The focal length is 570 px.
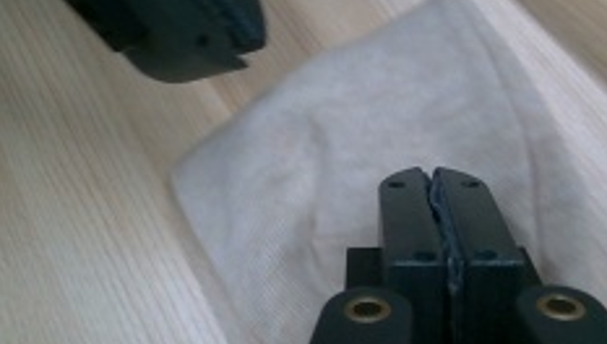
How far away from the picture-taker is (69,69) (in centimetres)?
18.4

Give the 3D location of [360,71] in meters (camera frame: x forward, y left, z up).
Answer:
(0.160, -0.017, 0.028)

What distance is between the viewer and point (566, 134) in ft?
0.459

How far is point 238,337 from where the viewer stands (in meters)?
0.139

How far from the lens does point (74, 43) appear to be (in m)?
0.188

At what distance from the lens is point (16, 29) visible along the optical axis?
0.642ft

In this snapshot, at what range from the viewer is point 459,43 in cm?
15.5

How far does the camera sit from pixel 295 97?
0.532 ft

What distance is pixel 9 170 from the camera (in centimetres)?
17.4

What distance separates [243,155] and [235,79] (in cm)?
2.5

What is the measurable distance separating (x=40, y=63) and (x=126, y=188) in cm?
5.6

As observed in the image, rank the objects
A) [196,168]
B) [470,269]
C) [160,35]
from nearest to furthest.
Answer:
[470,269] < [160,35] < [196,168]

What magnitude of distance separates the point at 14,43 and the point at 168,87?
0.058m

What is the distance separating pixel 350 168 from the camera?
149 mm

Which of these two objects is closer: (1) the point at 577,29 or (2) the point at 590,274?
(2) the point at 590,274

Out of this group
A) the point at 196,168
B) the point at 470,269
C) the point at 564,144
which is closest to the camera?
the point at 470,269

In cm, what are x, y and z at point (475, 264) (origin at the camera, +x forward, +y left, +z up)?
(5.9, -1.8, -1.0)

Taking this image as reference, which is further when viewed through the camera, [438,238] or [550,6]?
[550,6]

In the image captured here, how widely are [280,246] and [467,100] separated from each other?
62 millimetres

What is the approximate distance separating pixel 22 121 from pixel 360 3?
10.7 cm

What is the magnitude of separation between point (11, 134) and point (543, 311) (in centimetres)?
16.7

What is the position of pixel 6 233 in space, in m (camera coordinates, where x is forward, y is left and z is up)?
(0.165, 0.080, -0.017)
